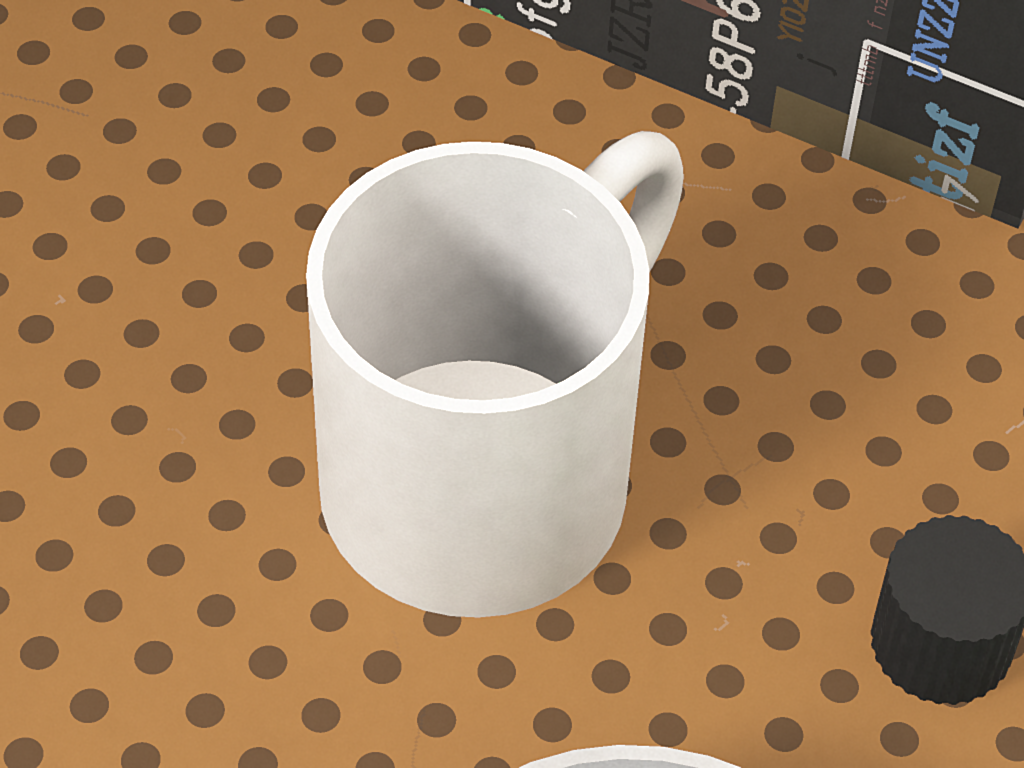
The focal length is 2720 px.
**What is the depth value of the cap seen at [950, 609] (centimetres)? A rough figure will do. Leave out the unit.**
55

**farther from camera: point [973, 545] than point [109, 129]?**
Nope.

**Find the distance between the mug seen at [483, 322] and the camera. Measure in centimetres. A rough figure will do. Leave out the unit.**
60

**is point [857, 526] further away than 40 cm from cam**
Yep.

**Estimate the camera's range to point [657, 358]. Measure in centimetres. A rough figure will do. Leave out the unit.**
62

